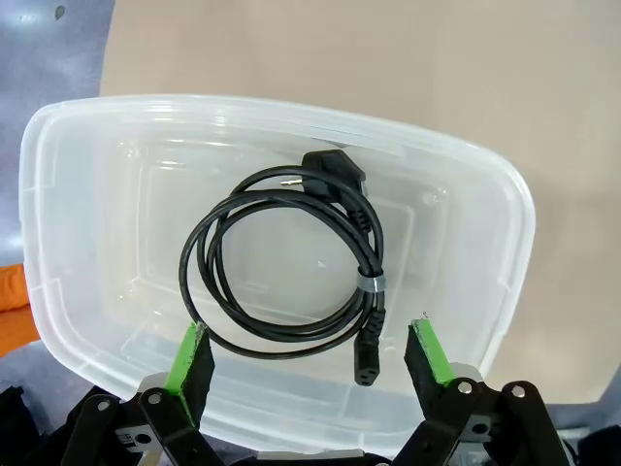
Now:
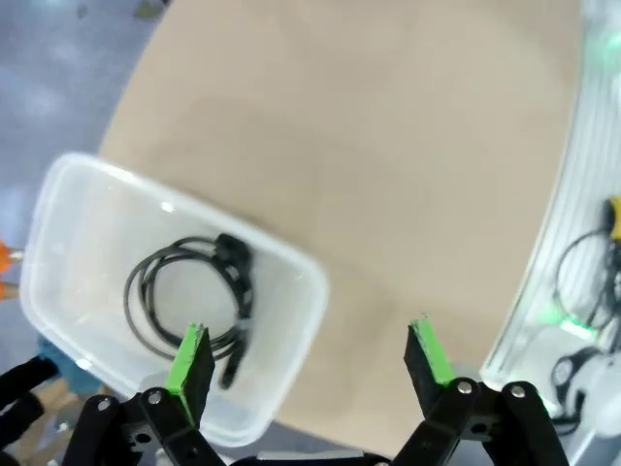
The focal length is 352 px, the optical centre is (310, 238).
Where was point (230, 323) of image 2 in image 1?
[353, 286]
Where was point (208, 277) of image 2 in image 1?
[303, 225]
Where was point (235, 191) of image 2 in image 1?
[308, 90]
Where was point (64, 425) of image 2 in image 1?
hidden
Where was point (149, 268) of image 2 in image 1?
[209, 236]
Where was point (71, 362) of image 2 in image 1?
hidden
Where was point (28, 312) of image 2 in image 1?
[55, 351]
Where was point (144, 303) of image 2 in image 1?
[214, 288]
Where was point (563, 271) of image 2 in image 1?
out of view
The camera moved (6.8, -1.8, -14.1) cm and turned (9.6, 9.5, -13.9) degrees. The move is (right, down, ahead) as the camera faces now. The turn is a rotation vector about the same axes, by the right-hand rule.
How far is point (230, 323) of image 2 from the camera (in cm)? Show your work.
Same point in image 1: (353, 286)
Lens distortion: small
With the camera's turn undone = (353, 286) rotated by (-9.6, -9.5, 13.9) degrees = (275, 350)
Shift in x = 275 − 230 = 45 px
Pixels from centre = 275 − 310 = -35 px
Depth = (focal length × move right − pixels from centre × move ahead) / shift = (352 × 6.8 − (-35) × (-14.1)) / 45 = (2393.6 − 493.5) / 45 = 1900.1 / 45 = 42.2 cm
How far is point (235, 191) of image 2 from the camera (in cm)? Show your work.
Same point in image 1: (308, 90)
Lens distortion: too large to triangulate
Estimated depth ≈ 41.5 cm
